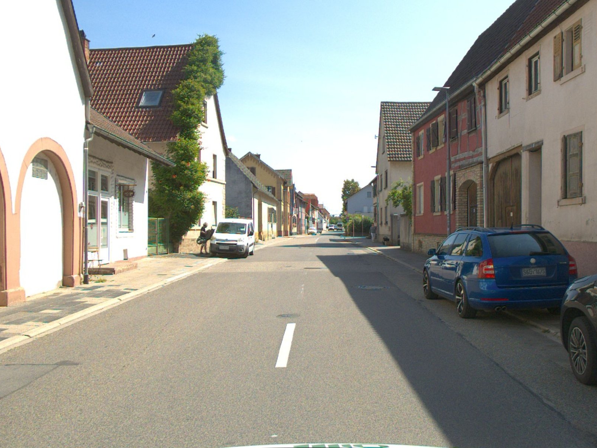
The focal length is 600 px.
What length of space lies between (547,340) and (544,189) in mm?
8469

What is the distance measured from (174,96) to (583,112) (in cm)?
2197

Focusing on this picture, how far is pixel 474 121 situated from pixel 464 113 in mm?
1203

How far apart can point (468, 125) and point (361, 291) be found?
11.1 metres

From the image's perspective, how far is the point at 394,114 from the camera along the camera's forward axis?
46.8 meters

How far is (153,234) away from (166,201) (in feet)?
6.81

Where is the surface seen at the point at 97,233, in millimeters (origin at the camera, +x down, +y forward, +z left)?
(296, 19442, 6447)

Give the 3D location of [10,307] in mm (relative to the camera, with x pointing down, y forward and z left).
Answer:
(1446, 11126, 5273)

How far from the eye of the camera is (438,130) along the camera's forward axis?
2649 centimetres

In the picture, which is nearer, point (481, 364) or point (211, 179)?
point (481, 364)

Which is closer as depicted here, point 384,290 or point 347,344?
point 347,344

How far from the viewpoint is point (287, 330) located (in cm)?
861

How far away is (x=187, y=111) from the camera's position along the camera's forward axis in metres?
29.8

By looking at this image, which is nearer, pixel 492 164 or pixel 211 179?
pixel 492 164

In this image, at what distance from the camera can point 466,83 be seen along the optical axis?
68.9 ft

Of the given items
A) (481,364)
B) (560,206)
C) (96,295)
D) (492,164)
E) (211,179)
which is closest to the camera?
(481,364)

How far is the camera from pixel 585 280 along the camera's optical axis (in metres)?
6.02

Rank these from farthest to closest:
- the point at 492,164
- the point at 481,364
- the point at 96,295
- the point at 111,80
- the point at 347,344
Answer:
the point at 111,80 → the point at 492,164 → the point at 96,295 → the point at 347,344 → the point at 481,364

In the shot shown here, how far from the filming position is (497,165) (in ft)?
64.0

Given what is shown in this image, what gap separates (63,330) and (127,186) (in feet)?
50.3

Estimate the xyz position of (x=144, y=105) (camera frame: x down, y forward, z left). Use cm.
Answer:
(-581, 3109, 792)

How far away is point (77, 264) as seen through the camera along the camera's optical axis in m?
14.9

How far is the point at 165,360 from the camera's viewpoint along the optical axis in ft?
22.1
